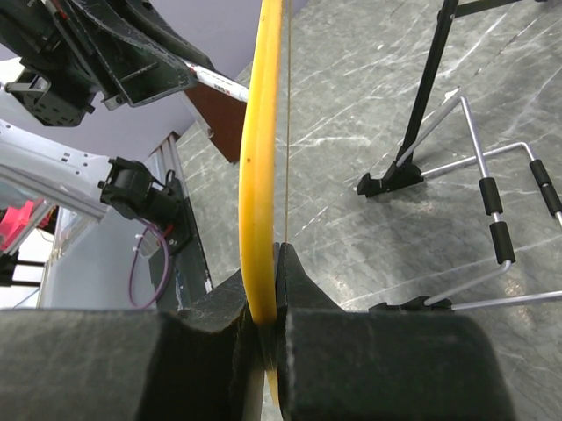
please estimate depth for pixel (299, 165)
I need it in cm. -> 53.0 cm.
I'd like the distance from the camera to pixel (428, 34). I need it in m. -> 0.489 m.
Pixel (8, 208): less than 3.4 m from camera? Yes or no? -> Yes.
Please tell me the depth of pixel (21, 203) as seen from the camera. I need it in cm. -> 139.1 cm.
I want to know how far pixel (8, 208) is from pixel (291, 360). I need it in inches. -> 69.7 in.
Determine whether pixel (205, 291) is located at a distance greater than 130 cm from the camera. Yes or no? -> No.
